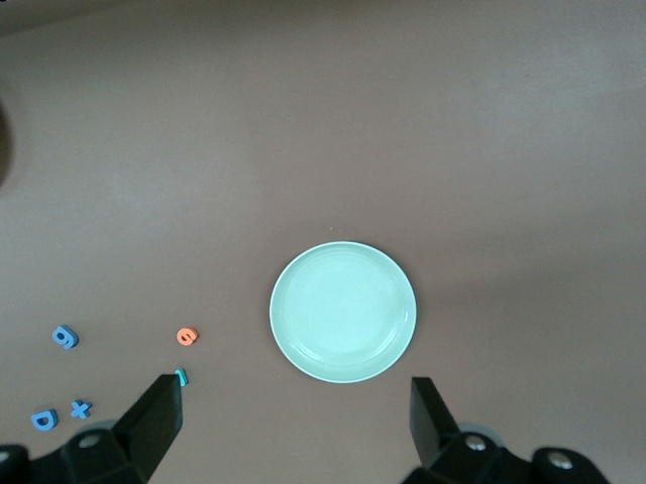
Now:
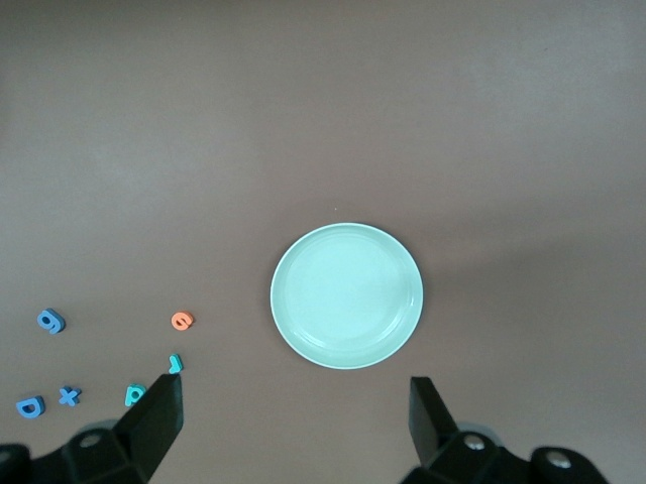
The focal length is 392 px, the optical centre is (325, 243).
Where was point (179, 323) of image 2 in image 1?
[184, 338]
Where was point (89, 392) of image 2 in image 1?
[99, 405]
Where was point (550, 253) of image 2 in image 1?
[541, 269]
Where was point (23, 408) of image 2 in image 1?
[37, 421]
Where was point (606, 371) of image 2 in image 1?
[603, 386]
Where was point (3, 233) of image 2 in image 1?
[23, 254]
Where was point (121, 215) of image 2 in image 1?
[131, 236]
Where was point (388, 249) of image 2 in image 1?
[381, 266]
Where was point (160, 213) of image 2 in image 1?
[167, 234]
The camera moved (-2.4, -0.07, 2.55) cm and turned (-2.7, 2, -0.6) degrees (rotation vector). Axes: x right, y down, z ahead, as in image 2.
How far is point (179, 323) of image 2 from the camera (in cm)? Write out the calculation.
In image 1: (184, 338)
Lens distortion: small
Without the rotation = (184, 338) rotated by (2.7, -2, 0.6) degrees = (169, 318)
Parallax in x = 169 - 179 = -10 px
Pixels from centre = 169 - 325 = -156 px
Depth = (focal length * move right - pixels from centre * move ahead) / parallax = (392 * (-2.4) - (-156) * 2.55) / (-10) = (-940.8 - (-397.8)) / (-10) = -543 / (-10) = 54.3 cm
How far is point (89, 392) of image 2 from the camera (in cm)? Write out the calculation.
In image 1: (99, 405)
Lens distortion: small
Without the rotation = (99, 405) rotated by (2.7, -2, 0.6) degrees = (83, 384)
Parallax in y = 384 - 392 = -8 px, too small to triangulate
Depth by eye: about 55.6 cm
